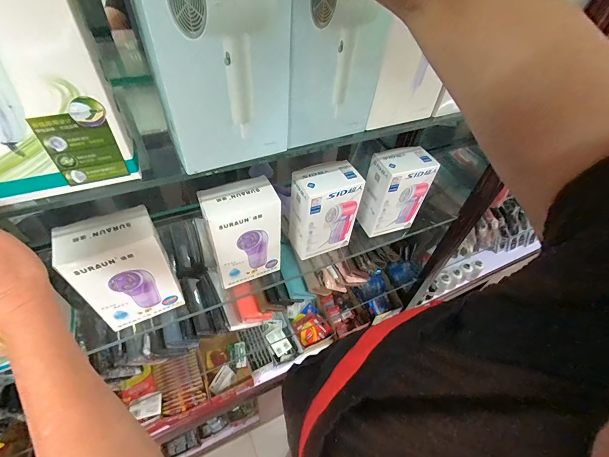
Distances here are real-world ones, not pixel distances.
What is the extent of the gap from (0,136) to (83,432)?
0.241m

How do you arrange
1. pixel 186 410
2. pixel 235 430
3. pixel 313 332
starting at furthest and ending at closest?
pixel 235 430
pixel 313 332
pixel 186 410

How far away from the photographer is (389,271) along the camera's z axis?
1.164 meters

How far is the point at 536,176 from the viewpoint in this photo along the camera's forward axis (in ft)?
0.616

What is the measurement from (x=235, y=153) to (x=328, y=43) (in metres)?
0.151

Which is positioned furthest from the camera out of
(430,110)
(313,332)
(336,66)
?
(313,332)

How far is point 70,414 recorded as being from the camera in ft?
0.740

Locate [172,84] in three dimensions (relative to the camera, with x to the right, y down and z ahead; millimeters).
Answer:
(-118, -128, 266)

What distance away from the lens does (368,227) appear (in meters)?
0.692

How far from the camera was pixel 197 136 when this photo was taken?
12.08 inches

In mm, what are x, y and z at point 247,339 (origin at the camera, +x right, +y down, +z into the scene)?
(-197, 382, 1028)

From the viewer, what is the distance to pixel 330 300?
3.729ft

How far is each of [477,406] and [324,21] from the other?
0.341 meters

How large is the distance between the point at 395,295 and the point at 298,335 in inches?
15.37

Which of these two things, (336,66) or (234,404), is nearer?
(336,66)

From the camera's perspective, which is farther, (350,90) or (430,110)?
(430,110)

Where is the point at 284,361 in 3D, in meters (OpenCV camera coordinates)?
(-0.070, 0.453, 1.021)

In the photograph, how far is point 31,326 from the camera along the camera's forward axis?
24.7 cm

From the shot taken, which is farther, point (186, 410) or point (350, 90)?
point (186, 410)

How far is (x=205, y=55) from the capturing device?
0.258 metres

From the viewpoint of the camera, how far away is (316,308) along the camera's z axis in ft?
3.660

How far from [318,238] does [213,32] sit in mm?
404

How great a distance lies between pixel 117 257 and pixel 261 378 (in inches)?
29.91
